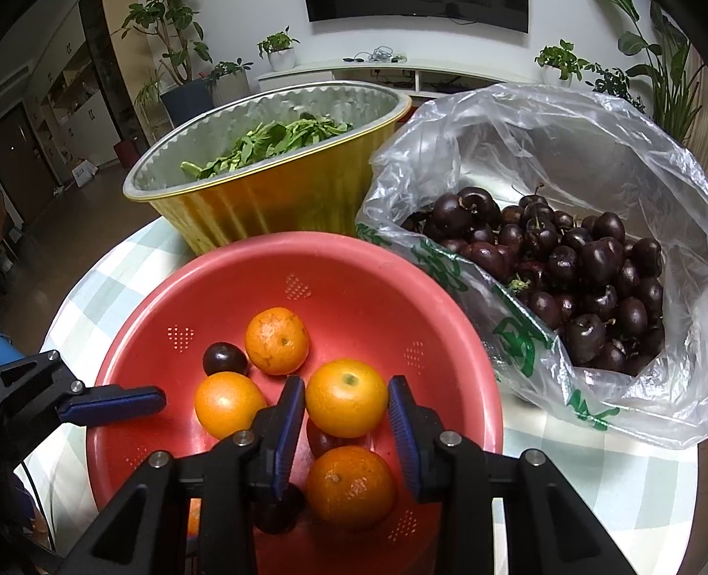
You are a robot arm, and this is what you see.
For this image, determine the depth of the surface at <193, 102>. 156.0 centimetres
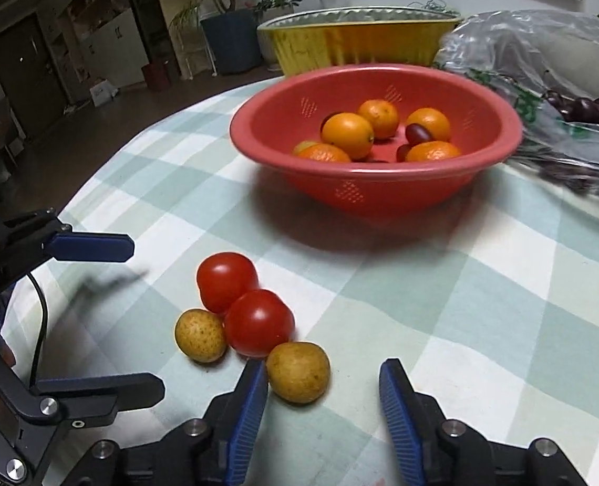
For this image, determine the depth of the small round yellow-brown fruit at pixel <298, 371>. 11.6 centimetres
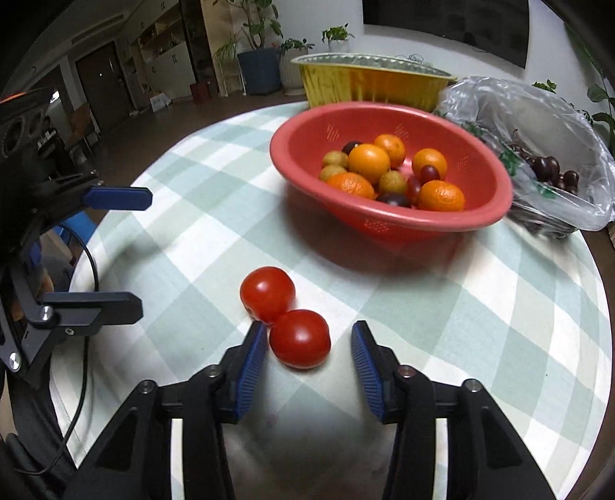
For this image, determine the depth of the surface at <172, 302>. 15.2 centimetres
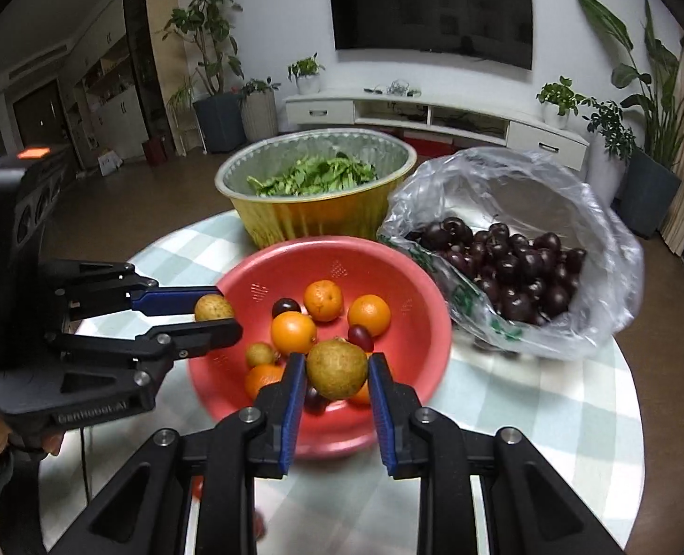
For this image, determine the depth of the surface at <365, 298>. 24.3 centimetres
